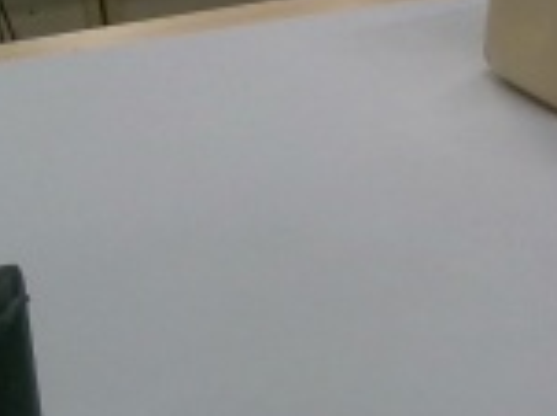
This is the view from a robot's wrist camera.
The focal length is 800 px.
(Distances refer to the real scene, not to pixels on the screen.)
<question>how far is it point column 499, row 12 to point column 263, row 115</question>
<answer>12.5 cm</answer>
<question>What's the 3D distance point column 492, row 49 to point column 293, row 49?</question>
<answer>11.0 cm</answer>
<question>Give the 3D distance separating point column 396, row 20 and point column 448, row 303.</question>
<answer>26.8 cm</answer>
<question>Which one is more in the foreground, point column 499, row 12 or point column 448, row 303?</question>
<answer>point column 448, row 303</answer>
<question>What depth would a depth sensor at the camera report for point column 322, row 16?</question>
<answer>49.1 cm</answer>
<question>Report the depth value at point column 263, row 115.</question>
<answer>37.6 cm</answer>
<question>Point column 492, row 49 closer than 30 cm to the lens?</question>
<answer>no</answer>
